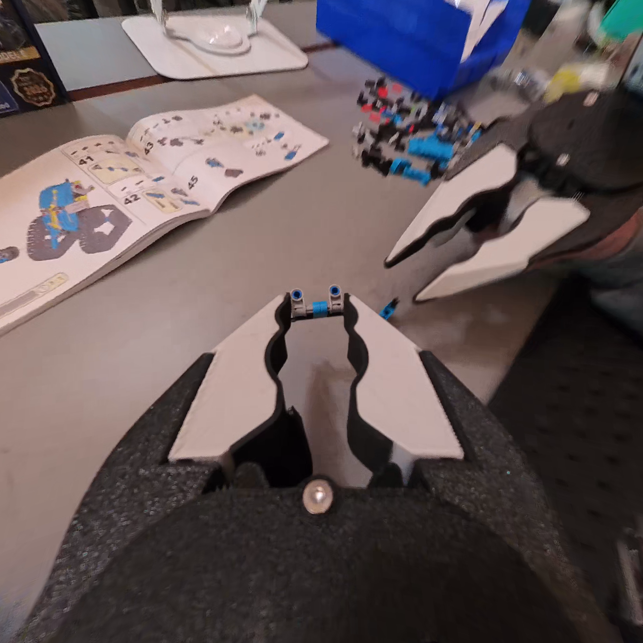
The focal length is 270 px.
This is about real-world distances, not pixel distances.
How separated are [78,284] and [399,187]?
0.32m

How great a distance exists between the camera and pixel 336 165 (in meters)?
0.32

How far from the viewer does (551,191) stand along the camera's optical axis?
0.17m

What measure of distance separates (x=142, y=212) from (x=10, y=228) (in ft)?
0.30

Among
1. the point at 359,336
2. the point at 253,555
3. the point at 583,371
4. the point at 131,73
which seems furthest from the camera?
the point at 131,73

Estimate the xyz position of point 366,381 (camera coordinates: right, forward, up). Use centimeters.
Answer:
(1.4, 8.2, -1.8)

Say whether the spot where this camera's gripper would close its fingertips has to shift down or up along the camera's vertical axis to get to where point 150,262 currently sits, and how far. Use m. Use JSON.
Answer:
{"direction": "up", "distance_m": 0.033}

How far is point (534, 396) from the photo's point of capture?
201mm

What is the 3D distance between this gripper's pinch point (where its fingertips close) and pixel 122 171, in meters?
0.22

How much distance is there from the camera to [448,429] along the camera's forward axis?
0.07m

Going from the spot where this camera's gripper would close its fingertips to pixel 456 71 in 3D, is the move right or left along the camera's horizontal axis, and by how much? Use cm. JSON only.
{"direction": "right", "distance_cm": 19.3}

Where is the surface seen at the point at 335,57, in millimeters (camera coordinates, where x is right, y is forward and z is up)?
(23, 450, 441)

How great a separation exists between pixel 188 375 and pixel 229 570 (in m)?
0.05

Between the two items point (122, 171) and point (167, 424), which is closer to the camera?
point (167, 424)

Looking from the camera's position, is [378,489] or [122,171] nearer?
[378,489]

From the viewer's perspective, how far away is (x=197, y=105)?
0.32 metres

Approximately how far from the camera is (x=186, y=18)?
1.325 feet

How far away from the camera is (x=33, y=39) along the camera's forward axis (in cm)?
23.9

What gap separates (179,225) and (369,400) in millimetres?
240

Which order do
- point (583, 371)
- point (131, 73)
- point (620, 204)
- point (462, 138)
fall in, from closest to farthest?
point (620, 204) → point (583, 371) → point (131, 73) → point (462, 138)

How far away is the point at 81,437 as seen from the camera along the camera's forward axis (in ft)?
0.52

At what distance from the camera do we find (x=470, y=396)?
0.08m

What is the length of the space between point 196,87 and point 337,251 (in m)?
0.30

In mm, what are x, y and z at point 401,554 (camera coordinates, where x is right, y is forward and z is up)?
(13, 44, -38)

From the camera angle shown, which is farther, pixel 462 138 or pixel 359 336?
pixel 462 138

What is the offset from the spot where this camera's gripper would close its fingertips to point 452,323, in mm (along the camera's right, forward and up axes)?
(118, 90, -16)

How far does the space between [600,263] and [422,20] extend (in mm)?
408
